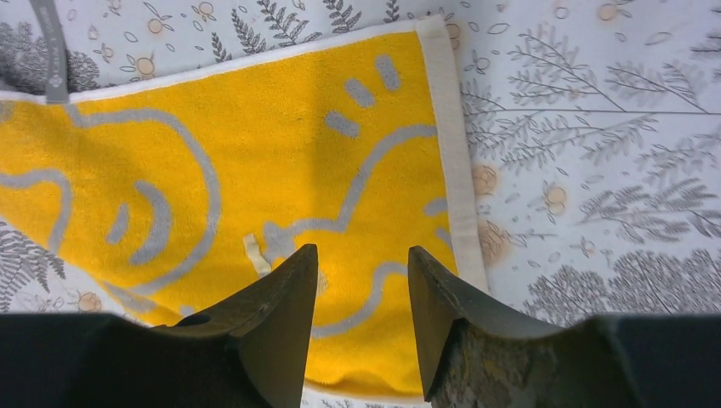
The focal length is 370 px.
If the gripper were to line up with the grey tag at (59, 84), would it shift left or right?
left
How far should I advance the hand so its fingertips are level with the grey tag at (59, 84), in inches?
5 inches
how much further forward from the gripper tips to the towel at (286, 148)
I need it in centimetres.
9 centimetres
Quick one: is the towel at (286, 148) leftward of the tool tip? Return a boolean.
true
